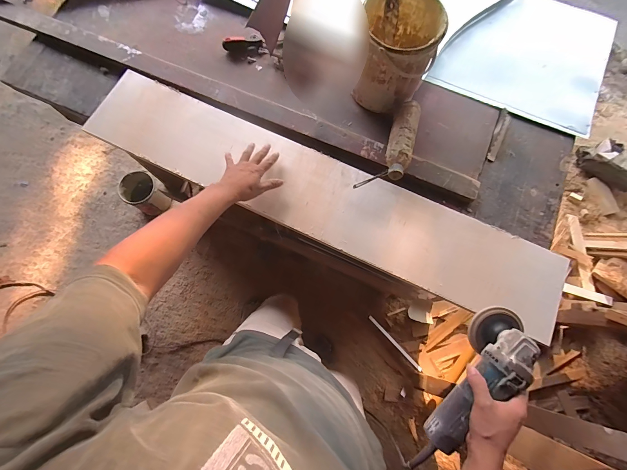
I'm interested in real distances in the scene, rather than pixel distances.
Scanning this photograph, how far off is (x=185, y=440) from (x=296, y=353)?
1.231ft

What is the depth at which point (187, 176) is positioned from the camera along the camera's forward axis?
68.1cm

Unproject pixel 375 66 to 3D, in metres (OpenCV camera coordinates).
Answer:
(0.152, -0.413, 0.692)

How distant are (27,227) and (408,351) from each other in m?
2.201

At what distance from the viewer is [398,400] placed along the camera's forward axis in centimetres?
138.8

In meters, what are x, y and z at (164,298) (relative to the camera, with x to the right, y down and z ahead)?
(-0.789, 0.335, 1.495)

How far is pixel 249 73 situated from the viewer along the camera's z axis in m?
0.772

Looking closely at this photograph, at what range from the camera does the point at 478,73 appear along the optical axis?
0.788 m

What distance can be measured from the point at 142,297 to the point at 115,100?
0.648 m

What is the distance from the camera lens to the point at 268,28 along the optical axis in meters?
0.717

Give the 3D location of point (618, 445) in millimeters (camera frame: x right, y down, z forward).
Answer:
(886, 610, 820)

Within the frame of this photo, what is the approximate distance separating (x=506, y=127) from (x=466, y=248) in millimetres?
352

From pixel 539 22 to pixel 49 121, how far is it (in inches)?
104.67

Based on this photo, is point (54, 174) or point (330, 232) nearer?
point (330, 232)

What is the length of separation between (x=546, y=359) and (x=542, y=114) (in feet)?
4.327

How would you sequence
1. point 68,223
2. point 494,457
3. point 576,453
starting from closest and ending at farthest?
point 494,457 < point 576,453 < point 68,223

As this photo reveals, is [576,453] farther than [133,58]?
Yes

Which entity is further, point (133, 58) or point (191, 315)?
point (191, 315)

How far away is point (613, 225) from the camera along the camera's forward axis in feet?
5.438

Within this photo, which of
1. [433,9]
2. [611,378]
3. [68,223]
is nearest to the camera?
[433,9]

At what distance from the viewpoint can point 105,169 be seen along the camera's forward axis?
168.4cm

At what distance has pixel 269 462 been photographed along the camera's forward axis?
0.230m

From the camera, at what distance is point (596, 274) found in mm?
1469
